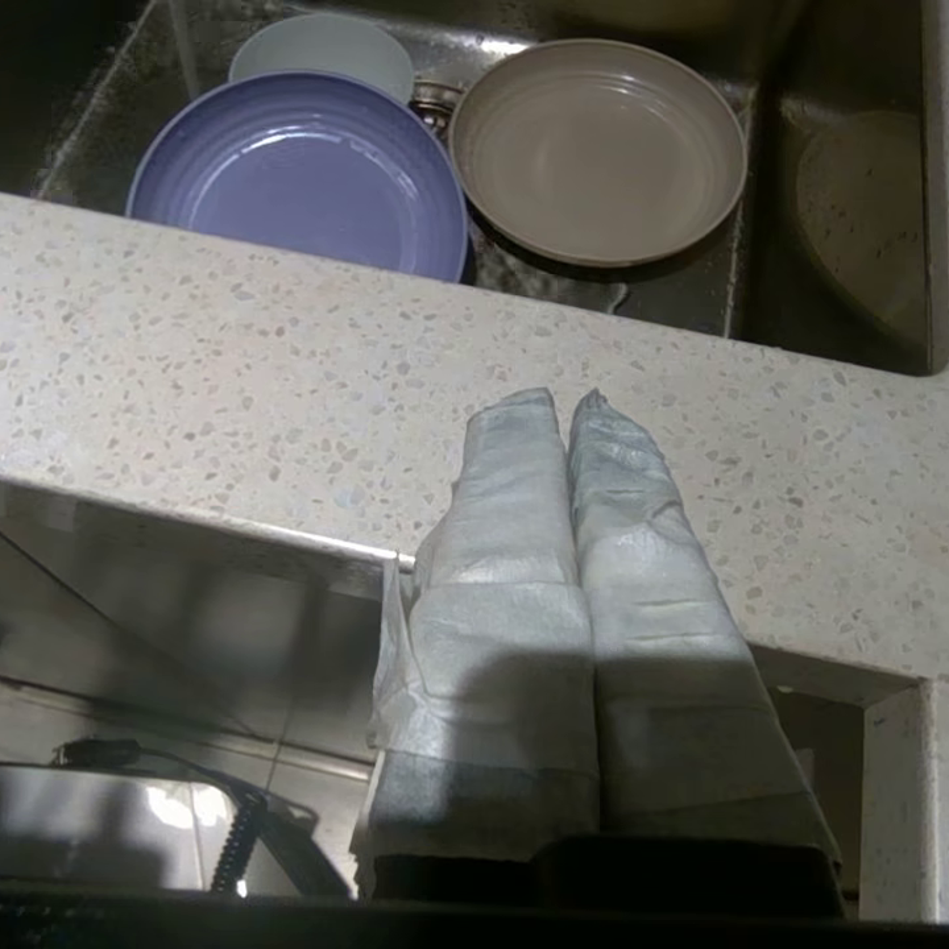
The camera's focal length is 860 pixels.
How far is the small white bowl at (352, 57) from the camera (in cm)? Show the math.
Real span ≈ 12.0 cm
Endpoints: (245, 41), (413, 66)
Span in pixels = √((413 - 245)² + (66 - 41)²) = 170 px
Depth = focal length · real span / span in pixels = 860 · 12.0 / 170 = 60.7 cm
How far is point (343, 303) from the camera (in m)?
0.27
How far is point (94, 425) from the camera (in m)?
0.25
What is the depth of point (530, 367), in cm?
26.7
